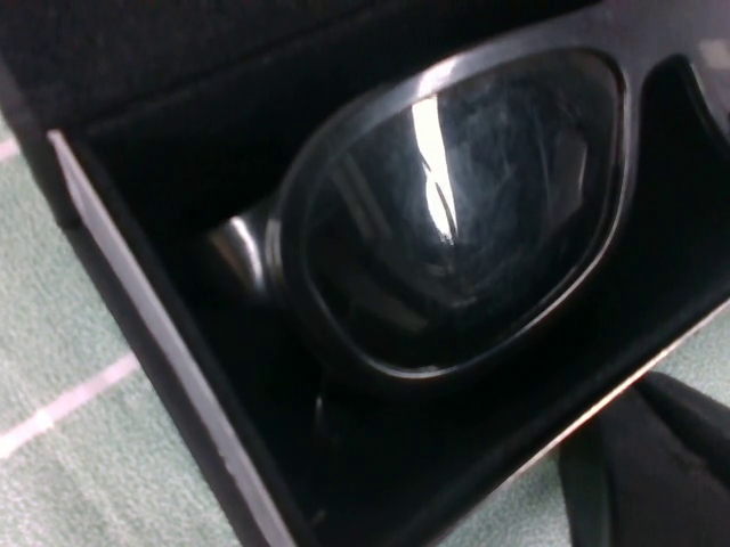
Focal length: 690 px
the surface at (149, 354) ↔ the surface at (386, 282) distance: 4 cm
the surface at (529, 331)–the surface at (76, 386) distance: 7 cm
depth of the surface at (149, 354): 10 cm
depth to the surface at (681, 528): 7 cm
distance from the surface at (626, 478) to the surface at (51, 213): 9 cm
the surface at (626, 478) or the surface at (76, 386) in front: the surface at (626, 478)
depth to the surface at (51, 213): 11 cm
distance from camera to the surface at (386, 282): 9 cm
